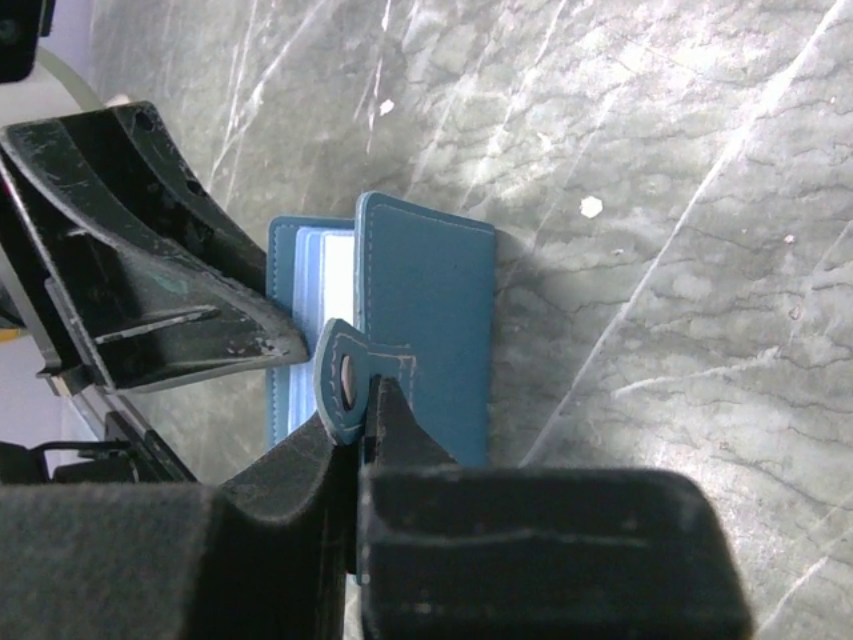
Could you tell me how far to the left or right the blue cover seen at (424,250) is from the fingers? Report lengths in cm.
1.4cm to the right
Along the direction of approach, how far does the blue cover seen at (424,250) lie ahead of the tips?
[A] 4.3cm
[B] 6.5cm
A
